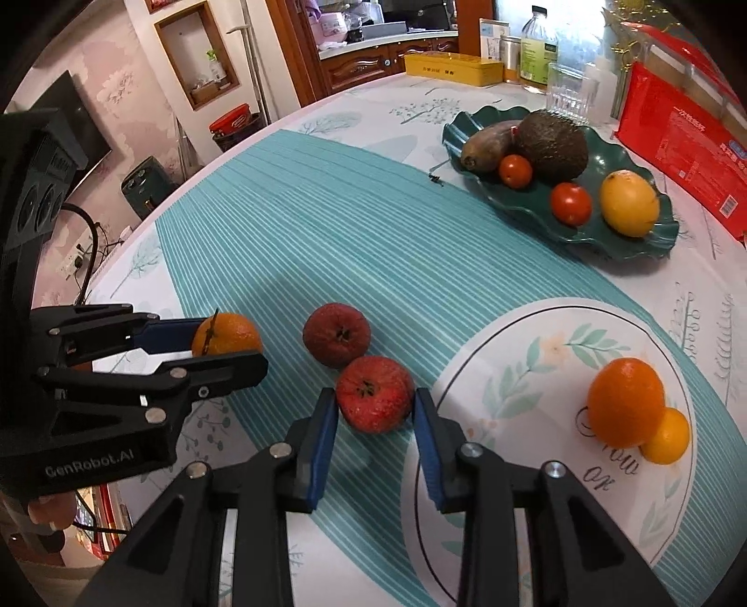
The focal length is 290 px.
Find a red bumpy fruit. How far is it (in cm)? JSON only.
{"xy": [375, 395], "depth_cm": 10.9}
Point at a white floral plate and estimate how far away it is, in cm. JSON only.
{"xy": [537, 336], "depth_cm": 14.2}
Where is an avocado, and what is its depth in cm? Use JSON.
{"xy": [553, 145], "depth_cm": 15.0}
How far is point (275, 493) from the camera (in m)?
0.061
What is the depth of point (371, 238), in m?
0.194
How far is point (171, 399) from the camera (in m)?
0.079
